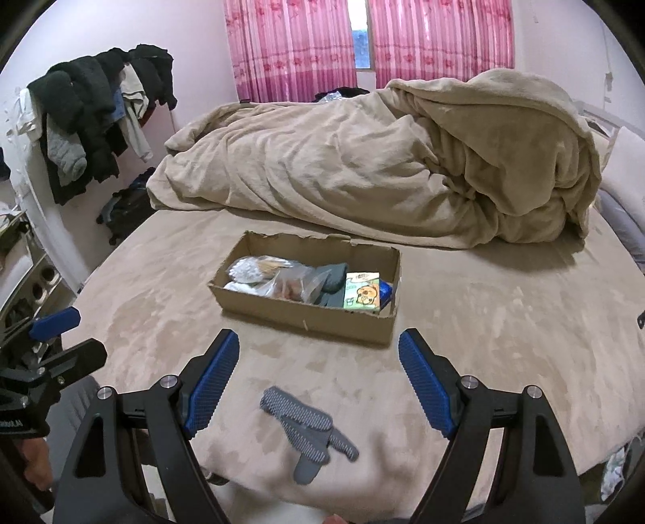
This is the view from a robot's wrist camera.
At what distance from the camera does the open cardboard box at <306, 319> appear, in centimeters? 30.4 cm
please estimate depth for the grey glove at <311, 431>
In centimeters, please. 21.3 cm
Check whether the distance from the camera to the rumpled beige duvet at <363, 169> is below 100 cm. yes
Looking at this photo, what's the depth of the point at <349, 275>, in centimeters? 33.9 cm
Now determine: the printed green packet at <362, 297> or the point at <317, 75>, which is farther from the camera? the point at <317, 75>
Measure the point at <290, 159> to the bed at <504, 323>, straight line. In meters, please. 0.499 m
